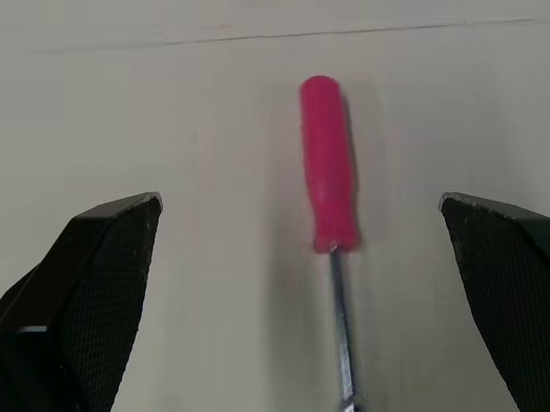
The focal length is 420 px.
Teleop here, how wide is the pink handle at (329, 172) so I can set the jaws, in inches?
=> 0.8
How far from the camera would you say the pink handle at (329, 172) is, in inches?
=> 7.4
